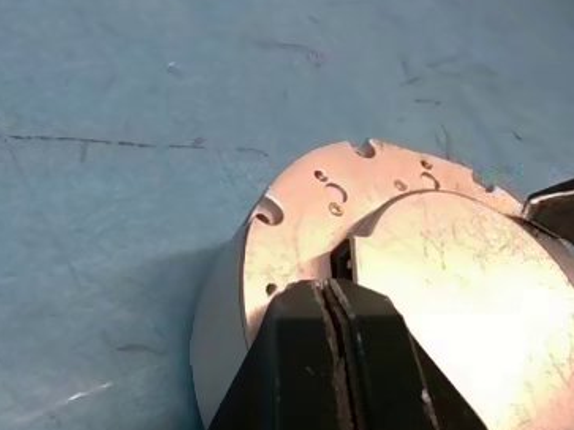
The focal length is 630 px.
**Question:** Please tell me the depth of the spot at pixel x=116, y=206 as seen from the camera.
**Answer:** Around 145 mm.

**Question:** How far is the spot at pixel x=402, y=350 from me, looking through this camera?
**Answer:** The spot at pixel x=402, y=350 sits about 75 mm away.

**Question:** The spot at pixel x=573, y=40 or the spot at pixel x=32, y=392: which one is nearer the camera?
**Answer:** The spot at pixel x=32, y=392, it seems.

